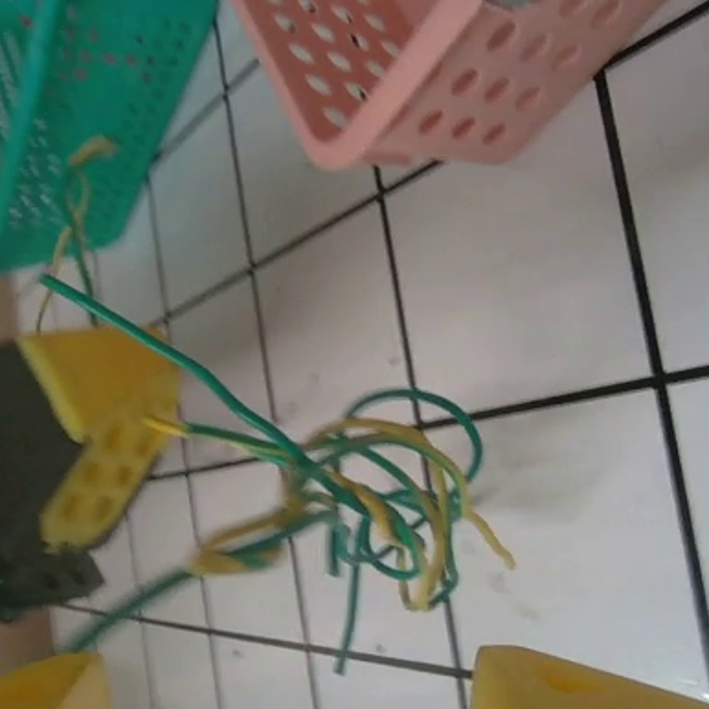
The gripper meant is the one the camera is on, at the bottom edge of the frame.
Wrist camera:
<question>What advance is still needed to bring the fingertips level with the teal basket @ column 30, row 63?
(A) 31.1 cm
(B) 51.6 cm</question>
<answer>(A)</answer>
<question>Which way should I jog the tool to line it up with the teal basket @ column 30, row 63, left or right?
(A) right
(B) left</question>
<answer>(B)</answer>
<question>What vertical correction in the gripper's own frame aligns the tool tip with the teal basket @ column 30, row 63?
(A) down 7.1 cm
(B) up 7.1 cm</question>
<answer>(B)</answer>
